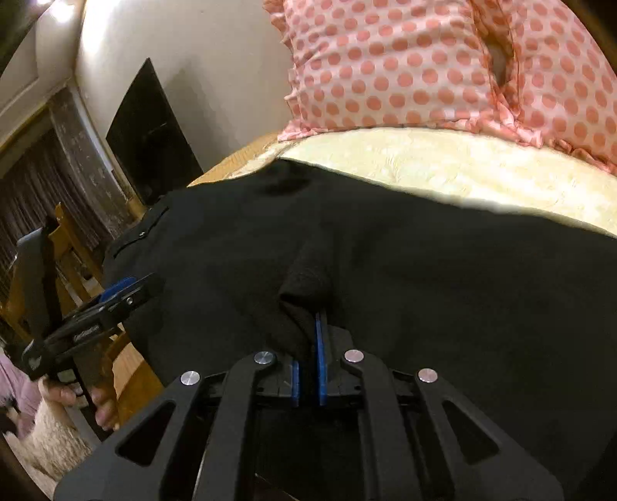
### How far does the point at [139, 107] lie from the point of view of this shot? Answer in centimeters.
about 65.2 centimeters

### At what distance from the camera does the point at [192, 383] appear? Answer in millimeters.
about 62 millimeters

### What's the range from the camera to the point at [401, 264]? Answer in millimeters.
about 140 millimeters

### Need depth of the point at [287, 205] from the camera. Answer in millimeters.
about 232 millimeters

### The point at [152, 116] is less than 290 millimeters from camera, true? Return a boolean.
false

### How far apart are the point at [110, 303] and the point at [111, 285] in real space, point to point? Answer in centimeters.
about 15.8 centimeters

